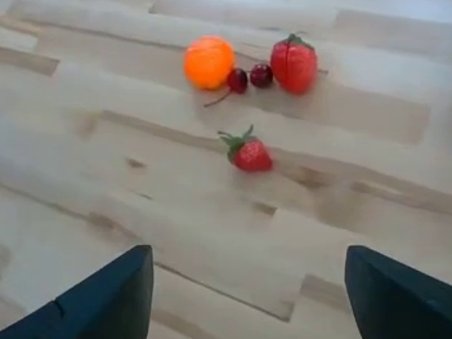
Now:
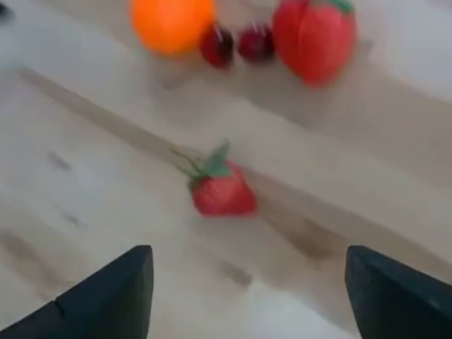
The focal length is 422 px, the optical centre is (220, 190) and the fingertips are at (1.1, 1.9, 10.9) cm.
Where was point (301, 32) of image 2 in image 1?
[289, 61]
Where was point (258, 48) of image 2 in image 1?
[262, 76]
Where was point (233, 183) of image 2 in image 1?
[258, 145]
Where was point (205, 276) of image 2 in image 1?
[244, 213]
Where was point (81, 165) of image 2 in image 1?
[150, 162]
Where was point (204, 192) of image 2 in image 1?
[240, 152]
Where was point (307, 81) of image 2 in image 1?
[293, 93]
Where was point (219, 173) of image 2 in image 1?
[249, 140]
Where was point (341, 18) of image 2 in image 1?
[309, 53]
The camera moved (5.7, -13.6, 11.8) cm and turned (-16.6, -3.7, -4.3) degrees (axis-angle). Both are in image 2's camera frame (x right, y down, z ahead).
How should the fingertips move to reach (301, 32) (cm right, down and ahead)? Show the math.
In image 1: (289, 61)
Lens distortion: small
With the camera's turn undone = (289, 61) rotated by (16.6, 3.7, 4.3) degrees = (346, -86)
Parallax in y = -86 − 32 = -118 px
Pixels from centre = -86 − 190 = -276 px
Depth = (focal length × move down − pixels from centre × move ahead) ÷ parallax = (422 × (-13.6) − (-276) × 11.8) ÷ (-118) = (-5739.2 − (-3256.8)) ÷ (-118) = -2482.4 ÷ (-118) = 21.0 cm
Right of the camera = (x − centre x) × depth ÷ focal length = (301 − 220) × 21.0 ÷ 422 = 4.0 cm
Down from the camera = (y − centre y) × depth ÷ focal length = (32 − 190) × 21.0 ÷ 422 = -7.9 cm
From the fingertips = (right, down, depth) − fingertips = (4.0, -7.9, 21.0) − (1.1, 1.9, 10.9) = (2.9, -9.8, 10.1) cm
Between the fingers? no
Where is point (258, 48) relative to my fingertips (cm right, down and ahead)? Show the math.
In image 1: (262, 76)
Lens distortion: small
With the camera's turn undone = (262, 76) rotated by (16.6, 3.7, 4.3) degrees = (312, -67)
Parallax in y = -67 − 48 = -115 px
Pixels from centre = -67 − 190 = -257 px
Depth = (focal length × move down − pixels from centre × move ahead) ÷ parallax = (422 × (-13.6) − (-257) × 11.8) ÷ (-115) = (-5739.2 − (-3032.6)) ÷ (-115) = -2706.6 ÷ (-115) = 23.5 cm
Right of the camera = (x − centre x) × depth ÷ focal length = (258 − 220) × 23.5 ÷ 422 = 2.1 cm
Down from the camera = (y − centre y) × depth ÷ focal length = (48 − 190) × 23.5 ÷ 422 = -7.9 cm
From the fingertips = (right, down, depth) − fingertips = (2.1, -7.9, 23.5) − (1.1, 1.9, 10.9) = (1.0, -9.8, 12.6) cm
Between the fingers? no
